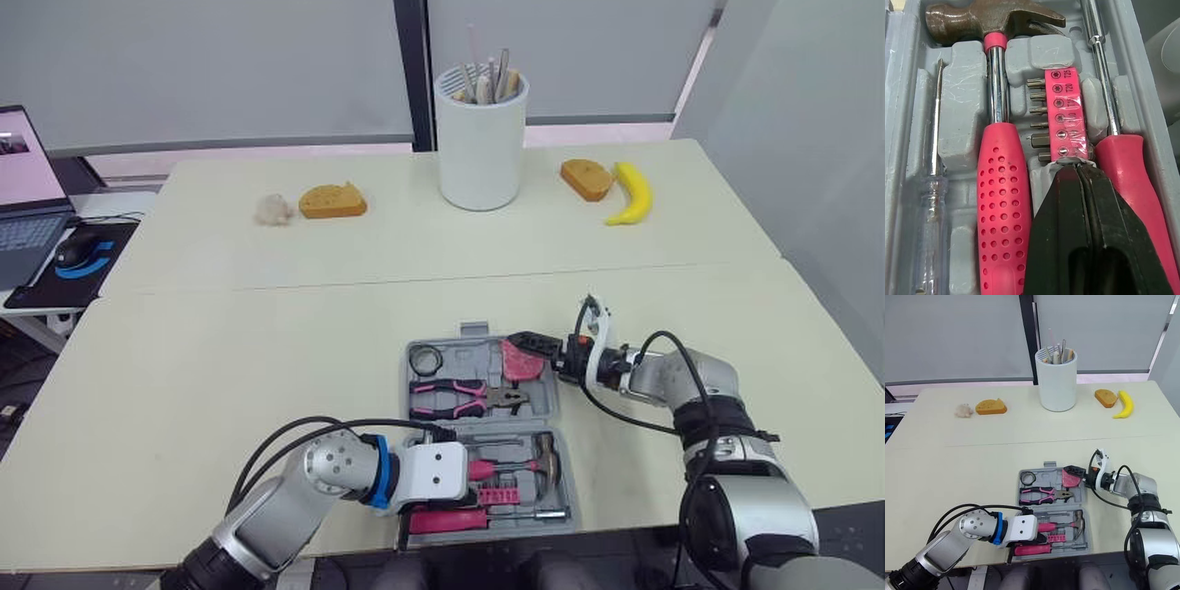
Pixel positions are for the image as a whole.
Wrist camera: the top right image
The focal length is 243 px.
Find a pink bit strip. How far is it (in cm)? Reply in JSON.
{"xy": [1065, 104], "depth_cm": 11.1}
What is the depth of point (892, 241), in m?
0.090
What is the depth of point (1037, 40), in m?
0.121
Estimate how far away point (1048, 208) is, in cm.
7.3
